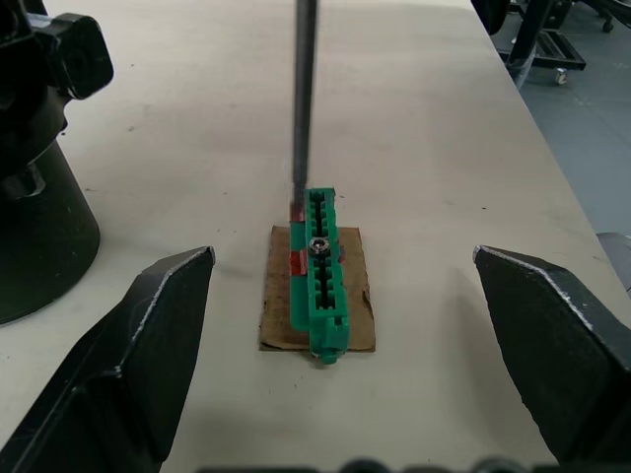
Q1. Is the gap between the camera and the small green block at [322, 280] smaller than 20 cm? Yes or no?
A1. Yes

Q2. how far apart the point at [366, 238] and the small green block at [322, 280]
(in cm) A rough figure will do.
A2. 3 cm

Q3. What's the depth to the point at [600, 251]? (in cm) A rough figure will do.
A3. 11 cm

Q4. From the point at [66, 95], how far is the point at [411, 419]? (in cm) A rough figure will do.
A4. 9 cm

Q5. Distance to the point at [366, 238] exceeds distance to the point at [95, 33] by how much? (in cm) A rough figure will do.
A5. 5 cm

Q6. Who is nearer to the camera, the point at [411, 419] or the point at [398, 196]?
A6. The point at [411, 419]

